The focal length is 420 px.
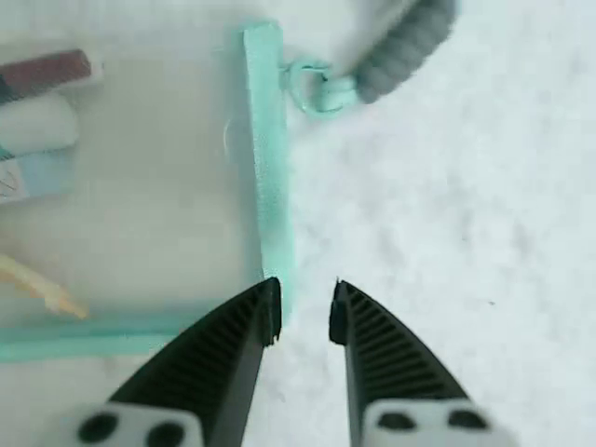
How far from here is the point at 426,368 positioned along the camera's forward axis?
9.3 centimetres

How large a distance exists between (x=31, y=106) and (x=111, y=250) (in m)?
0.066

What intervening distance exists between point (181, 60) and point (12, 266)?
0.117 metres

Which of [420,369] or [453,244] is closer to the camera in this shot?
[420,369]

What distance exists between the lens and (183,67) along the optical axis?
171mm

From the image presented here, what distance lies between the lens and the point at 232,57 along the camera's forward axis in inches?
6.62

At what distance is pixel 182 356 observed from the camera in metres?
0.096

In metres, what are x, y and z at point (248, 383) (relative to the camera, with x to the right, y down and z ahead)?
(-0.015, 0.040, 0.106)

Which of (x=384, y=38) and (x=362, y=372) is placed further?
(x=384, y=38)

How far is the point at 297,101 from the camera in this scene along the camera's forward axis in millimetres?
169

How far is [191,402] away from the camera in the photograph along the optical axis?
0.082 metres

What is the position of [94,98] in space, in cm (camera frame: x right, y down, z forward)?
(-8.7, -5.1, 17.2)

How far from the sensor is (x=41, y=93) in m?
0.159

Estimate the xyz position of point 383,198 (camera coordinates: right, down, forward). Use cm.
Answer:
(3.3, -1.1, 18.2)

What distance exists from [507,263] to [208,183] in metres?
0.137

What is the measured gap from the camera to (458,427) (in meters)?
0.074

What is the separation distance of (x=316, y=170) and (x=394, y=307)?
0.242ft

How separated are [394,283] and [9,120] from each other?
0.169 meters

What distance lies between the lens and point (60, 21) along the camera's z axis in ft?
0.544

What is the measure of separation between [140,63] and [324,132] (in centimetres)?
7.9

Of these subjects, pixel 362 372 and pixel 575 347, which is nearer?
pixel 362 372
